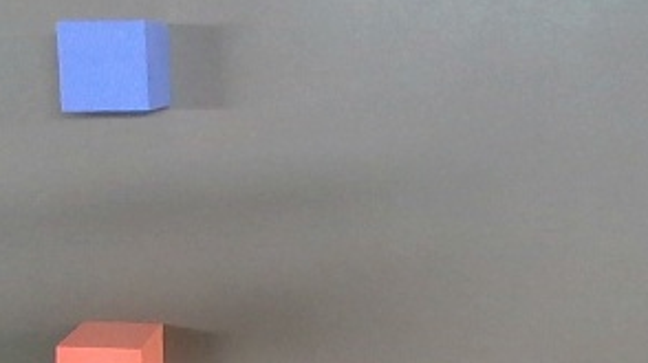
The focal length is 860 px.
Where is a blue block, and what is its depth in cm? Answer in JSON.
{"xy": [113, 62], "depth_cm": 56.7}
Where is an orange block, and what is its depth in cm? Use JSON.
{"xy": [109, 359], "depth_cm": 60.4}
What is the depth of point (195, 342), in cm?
66.3
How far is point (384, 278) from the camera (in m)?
0.649
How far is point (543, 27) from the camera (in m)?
0.613
